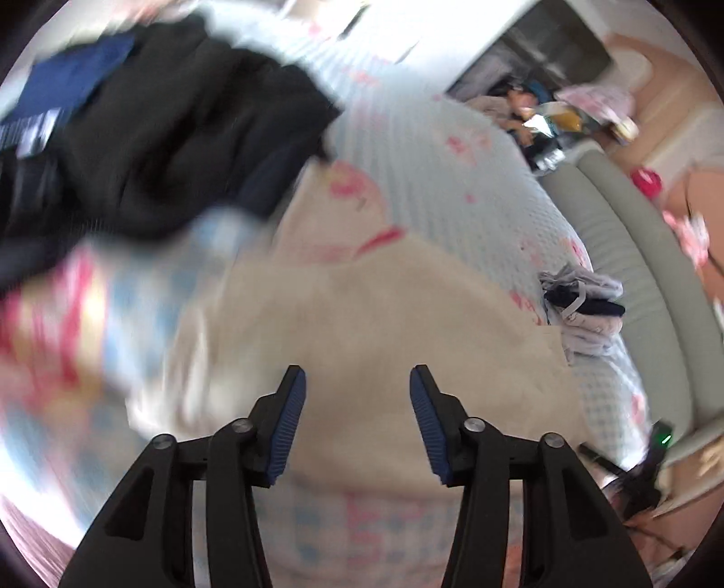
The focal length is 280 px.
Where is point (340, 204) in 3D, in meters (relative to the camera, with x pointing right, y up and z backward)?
(-0.017, 0.100, -0.281)

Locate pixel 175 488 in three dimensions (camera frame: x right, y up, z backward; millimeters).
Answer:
(-47, -49, -48)

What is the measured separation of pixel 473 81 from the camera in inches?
53.80

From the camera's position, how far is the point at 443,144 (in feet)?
2.058

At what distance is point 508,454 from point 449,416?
0.025 metres

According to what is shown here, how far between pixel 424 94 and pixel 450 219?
0.668 meters

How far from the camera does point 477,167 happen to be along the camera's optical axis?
2.281 feet

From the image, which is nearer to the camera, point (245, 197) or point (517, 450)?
point (517, 450)

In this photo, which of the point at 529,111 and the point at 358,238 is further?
the point at 529,111

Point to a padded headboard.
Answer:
[642,271]

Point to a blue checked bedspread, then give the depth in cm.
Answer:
(434, 180), 45.4 cm

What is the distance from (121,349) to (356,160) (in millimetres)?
349

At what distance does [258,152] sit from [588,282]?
648 mm

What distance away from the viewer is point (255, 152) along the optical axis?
188mm

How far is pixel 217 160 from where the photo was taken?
0.167 meters

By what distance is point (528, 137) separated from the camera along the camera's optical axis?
49.98 inches

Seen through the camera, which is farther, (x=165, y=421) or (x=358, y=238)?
(x=358, y=238)

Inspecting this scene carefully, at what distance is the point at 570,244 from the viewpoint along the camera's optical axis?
2.301 ft

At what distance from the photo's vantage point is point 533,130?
50.81 inches
